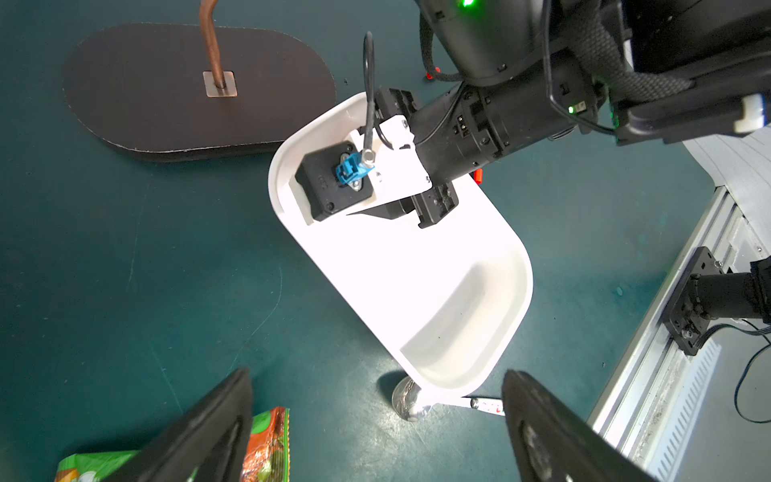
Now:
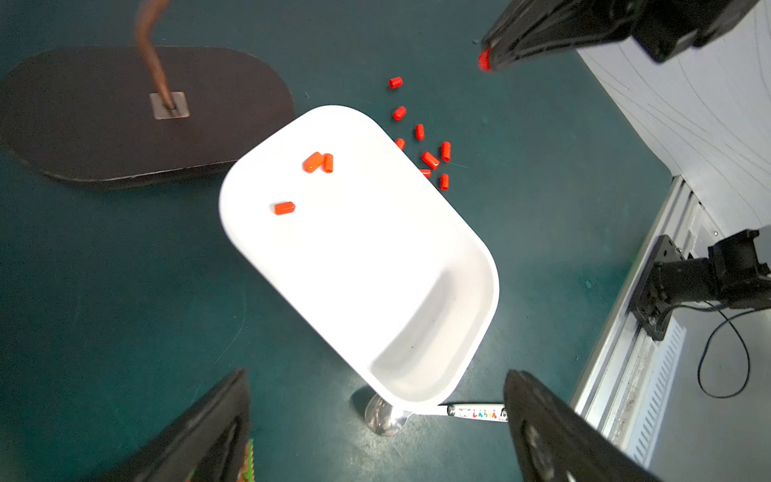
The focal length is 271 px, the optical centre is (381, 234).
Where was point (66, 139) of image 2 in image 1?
[127, 111]
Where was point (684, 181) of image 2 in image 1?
[728, 192]
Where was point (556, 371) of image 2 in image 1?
[582, 375]
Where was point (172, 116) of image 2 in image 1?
[221, 95]
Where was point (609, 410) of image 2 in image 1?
[634, 421]
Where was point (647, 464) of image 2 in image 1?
[671, 480]
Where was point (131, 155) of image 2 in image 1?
[184, 130]
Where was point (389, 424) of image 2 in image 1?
[414, 410]
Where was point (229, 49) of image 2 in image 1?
[277, 32]
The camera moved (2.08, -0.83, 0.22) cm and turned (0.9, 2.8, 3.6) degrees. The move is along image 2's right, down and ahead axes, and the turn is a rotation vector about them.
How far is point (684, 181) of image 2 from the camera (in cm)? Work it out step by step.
In image 1: (728, 192)
Lens distortion: small
Corrected for the turn = (728, 192) rotated by (-0.9, -2.8, -3.6) degrees = (691, 179)
Shift in x = 691 - 684 = 7 px, too small to triangulate
Depth ~ 60.8 cm
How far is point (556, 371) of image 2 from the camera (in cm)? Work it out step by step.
In image 1: (582, 375)
Lens distortion: small, but non-square pixels can throw off triangulation
Depth ~ 34.7 cm
